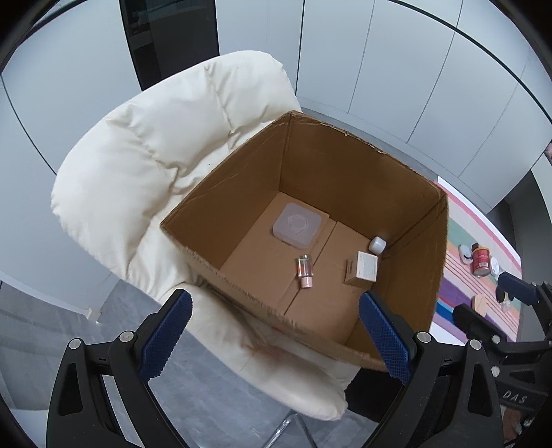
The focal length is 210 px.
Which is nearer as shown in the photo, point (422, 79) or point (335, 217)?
point (335, 217)

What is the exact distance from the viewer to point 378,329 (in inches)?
3.25

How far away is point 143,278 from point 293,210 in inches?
12.36

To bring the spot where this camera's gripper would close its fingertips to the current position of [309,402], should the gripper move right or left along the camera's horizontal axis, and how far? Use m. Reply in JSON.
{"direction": "right", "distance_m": 0.045}

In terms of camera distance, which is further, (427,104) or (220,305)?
(427,104)

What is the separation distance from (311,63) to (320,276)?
1.470m

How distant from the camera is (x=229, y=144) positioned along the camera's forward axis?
0.404 m

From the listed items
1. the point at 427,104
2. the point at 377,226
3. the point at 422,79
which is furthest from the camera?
the point at 427,104

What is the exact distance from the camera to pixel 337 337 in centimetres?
35.2

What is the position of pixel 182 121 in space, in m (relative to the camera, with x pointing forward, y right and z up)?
(0.291, -0.153, 0.184)

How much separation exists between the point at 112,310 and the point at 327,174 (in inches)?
40.92

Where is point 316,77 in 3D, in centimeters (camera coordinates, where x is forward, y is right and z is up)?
(119.9, 29.8, 111.6)

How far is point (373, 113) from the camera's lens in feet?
3.924

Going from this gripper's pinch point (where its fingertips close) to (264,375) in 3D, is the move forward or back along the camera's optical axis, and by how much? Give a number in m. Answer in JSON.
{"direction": "forward", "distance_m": 0.097}

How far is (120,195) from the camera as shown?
230 mm

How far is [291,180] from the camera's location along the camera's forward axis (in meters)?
0.452

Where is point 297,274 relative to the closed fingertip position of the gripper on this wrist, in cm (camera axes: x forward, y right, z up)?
(27.6, 4.4, -4.7)

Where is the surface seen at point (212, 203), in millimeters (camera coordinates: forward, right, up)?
(271, -83, 39)

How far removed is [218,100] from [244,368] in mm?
446

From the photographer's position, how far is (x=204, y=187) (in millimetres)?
236

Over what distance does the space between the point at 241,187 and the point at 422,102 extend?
1362 mm

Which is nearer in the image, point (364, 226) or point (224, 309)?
point (224, 309)

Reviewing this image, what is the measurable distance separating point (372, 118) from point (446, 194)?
4.280ft

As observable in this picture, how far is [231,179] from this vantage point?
0.933ft

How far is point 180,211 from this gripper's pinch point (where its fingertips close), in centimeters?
14.5

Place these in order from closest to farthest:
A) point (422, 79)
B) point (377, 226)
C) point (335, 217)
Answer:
point (377, 226) < point (335, 217) < point (422, 79)

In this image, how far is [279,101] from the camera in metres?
0.387
